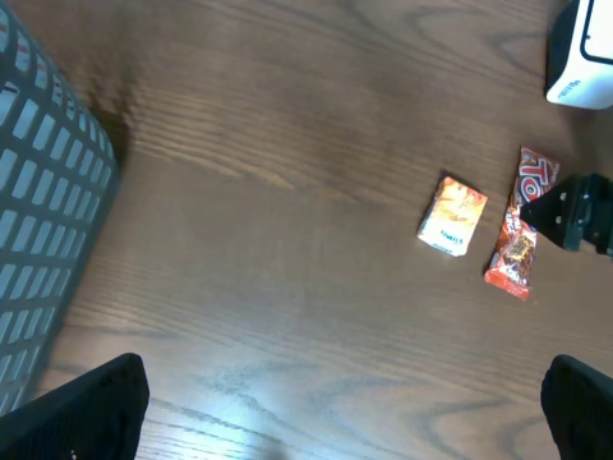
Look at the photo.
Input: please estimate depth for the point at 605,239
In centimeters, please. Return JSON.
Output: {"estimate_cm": 31.7}
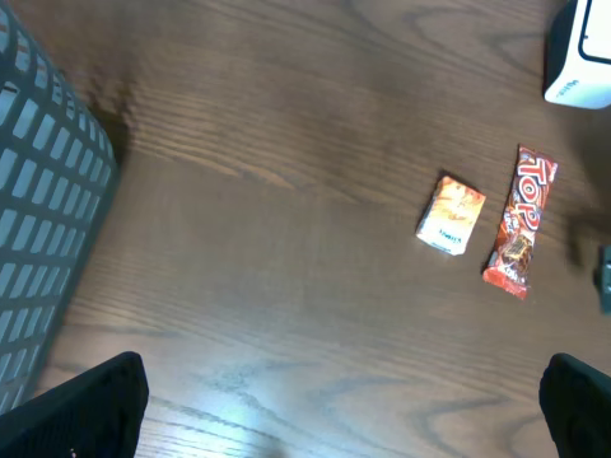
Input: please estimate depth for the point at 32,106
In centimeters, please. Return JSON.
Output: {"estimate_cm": 28.6}
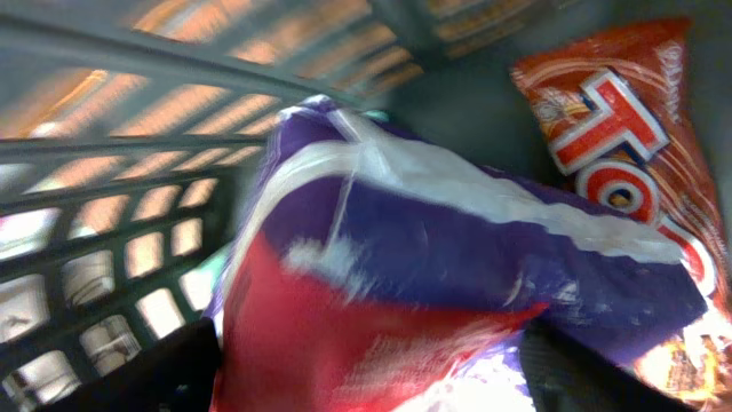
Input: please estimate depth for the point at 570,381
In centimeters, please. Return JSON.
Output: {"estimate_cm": 7.2}
